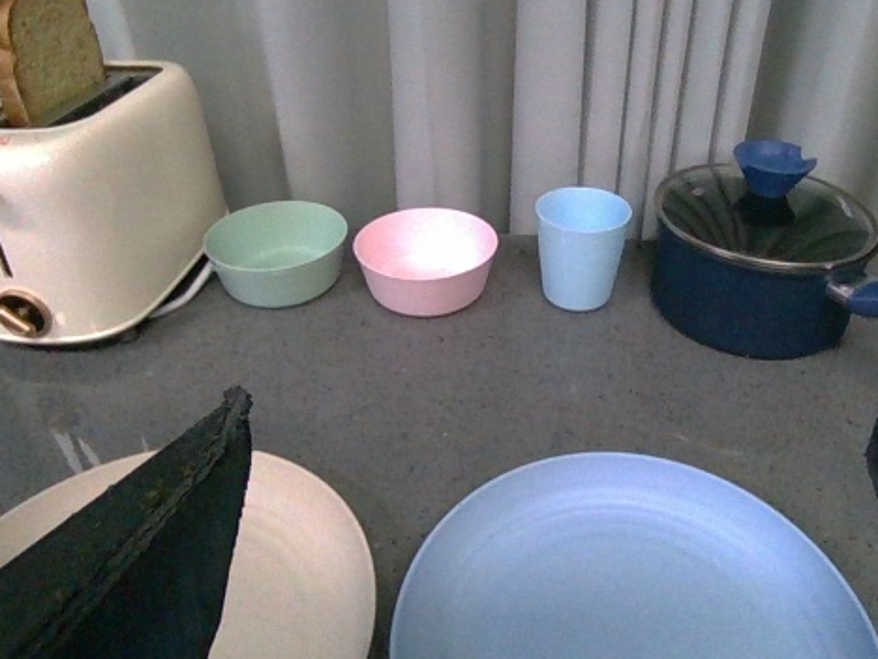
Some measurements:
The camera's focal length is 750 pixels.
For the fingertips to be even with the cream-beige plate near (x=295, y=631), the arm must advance 14.5 centimeters.
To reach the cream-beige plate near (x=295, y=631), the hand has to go left.
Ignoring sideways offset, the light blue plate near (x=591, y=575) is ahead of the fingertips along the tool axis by 18.0 centimeters.
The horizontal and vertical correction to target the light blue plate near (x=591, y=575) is 4.3 centimeters right and 27.2 centimeters down.
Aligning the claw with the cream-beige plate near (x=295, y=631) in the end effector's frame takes 10.5 centimeters left and 26.8 centimeters down.
